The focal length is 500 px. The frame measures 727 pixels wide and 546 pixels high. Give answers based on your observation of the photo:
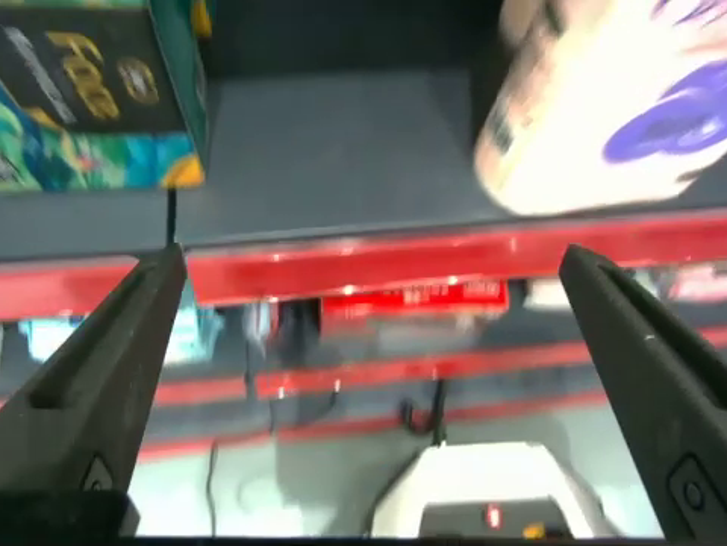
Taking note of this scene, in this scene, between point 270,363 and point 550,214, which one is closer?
point 550,214

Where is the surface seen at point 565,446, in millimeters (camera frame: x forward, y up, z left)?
(1227, -420, -485)

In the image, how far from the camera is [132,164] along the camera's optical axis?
300 mm

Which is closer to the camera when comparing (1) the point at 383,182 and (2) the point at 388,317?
(1) the point at 383,182

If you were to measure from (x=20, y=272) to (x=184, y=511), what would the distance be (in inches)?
39.27

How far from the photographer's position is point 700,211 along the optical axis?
1.166 ft

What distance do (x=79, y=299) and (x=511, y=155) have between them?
285 mm

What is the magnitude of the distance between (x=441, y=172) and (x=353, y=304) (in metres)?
0.30

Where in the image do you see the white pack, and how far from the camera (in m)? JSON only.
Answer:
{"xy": [642, 112], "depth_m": 0.264}

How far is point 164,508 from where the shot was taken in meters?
1.09

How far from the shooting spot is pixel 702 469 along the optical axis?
0.272 feet

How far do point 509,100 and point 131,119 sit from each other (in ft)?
0.69

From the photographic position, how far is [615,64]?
233 mm

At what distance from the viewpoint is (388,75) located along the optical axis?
385mm

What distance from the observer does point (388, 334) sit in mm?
713

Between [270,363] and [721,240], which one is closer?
[721,240]

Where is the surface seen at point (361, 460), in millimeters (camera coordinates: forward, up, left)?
(1249, -470, 7)

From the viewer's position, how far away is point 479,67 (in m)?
0.40
